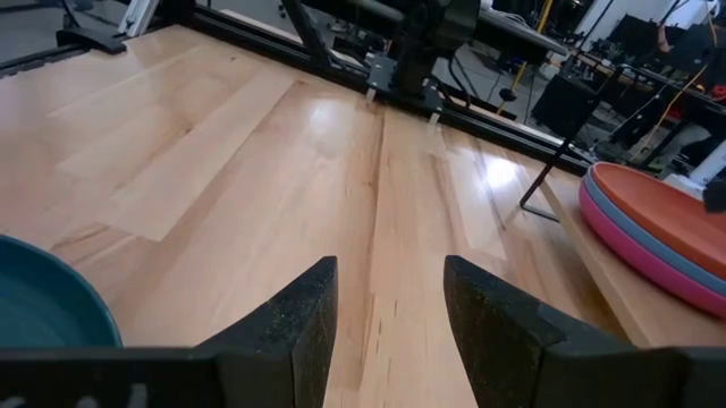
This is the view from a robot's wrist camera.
1. How far does the TCP still need to travel forward to reach the level of the blue plate at (53, 311)?
A. 206 mm B. 39 mm C. 118 mm D. 68 mm
B
2. Looking at the image, how far left or right of the fingertips is the blue plate at (53, 311)?
A. left: 146 mm B. right: 146 mm
A
3. Vertical offset of the blue plate at (53, 311) w.r.t. gripper axis, tool frame.
A. down: 44 mm B. up: 44 mm
A
